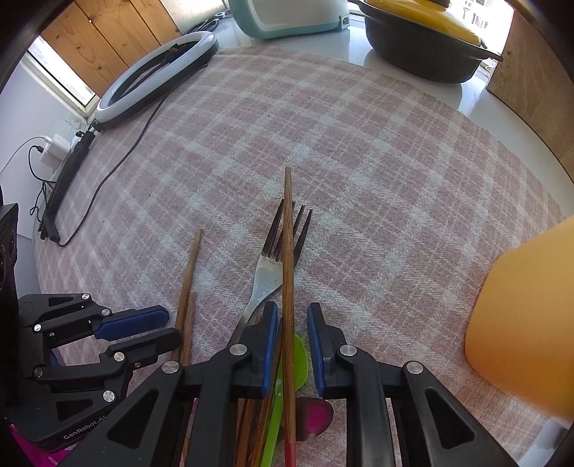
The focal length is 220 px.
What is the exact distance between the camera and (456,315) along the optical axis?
11.2 centimetres

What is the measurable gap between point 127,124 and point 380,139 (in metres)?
0.332

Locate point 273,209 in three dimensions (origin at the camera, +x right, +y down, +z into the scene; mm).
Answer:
(-11, -28, 149)

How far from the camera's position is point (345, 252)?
135mm

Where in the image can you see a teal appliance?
(287,17)

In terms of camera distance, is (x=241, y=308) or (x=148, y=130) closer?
(x=241, y=308)

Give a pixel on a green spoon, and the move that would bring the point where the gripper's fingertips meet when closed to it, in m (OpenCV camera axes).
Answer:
(299, 356), offset (0.005, 0.027, -0.009)

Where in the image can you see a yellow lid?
[422, 15]

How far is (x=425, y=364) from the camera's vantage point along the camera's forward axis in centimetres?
11.0

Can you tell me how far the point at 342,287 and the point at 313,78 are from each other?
8.05 inches

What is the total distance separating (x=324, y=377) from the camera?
0.071m

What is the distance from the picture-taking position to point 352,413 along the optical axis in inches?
2.14

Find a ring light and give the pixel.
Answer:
(154,72)

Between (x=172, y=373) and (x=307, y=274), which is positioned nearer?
(x=172, y=373)

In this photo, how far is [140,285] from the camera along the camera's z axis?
0.511ft

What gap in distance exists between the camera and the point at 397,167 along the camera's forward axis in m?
0.142

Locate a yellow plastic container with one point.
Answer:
(527, 323)

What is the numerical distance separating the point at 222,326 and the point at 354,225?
109mm

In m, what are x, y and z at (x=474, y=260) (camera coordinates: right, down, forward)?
(0.134, 0.007, 0.117)

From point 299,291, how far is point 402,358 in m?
0.081

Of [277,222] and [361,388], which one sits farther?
[277,222]

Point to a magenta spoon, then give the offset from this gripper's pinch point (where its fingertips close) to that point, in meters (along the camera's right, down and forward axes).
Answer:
(316, 416), offset (0.015, 0.060, -0.029)

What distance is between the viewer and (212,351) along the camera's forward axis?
0.134 metres
